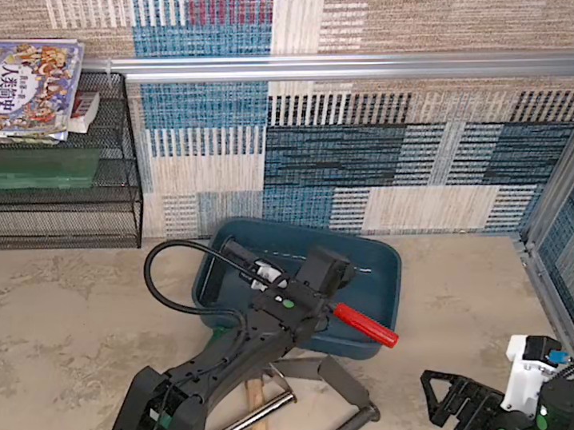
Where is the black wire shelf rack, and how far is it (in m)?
(97, 216), 1.216 m
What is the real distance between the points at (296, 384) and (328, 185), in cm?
40.6
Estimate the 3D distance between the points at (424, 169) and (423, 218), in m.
0.127
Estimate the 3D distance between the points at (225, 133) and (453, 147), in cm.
42.4
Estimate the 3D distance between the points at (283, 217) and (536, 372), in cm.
65.2
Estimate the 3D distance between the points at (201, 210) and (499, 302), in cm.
59.8
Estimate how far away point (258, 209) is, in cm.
122.8
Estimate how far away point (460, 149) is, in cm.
112.1
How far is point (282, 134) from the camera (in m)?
1.088
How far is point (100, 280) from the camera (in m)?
1.174
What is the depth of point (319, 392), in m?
1.013
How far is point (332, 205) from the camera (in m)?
1.215
